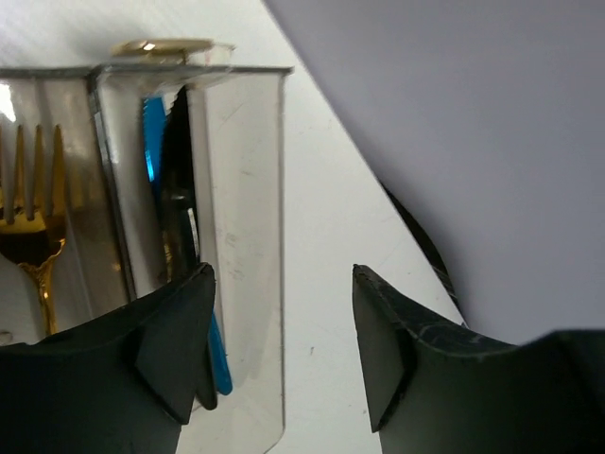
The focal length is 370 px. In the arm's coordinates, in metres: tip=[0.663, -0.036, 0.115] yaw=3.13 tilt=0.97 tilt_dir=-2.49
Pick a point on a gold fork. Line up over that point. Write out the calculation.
Gold fork: at (32, 236)
Going straight down, the gripper lands at: (166, 224)
Offset right in the image ~ -0.063 m
Offset up in the image ~ 0.011 m, after correcting for the viewing angle (in raw pixels, the point is below the landing spot)
Image right, in the arm's axes = (cos(yaw), sin(yaw)) = (cos(3.13), sin(3.13)) = (-1.000, 0.012)
Image up, in the arm's axes = (-sin(yaw), cos(yaw)) = (-0.012, -1.000)
Move = offset right * image right + offset up * image up = -0.063 * (-1.000, 0.012) + 0.011 * (-0.012, -1.000) = (0.063, -0.012) m
Target = tip + move = (0.663, -0.036) + (0.063, -0.012) = (0.726, -0.048) m
Length of the move = sqrt(0.063**2 + (-0.012)**2) = 0.064 m
Lined up to begin with (within 0.02 m)? 0.064 >= 0.02, so no
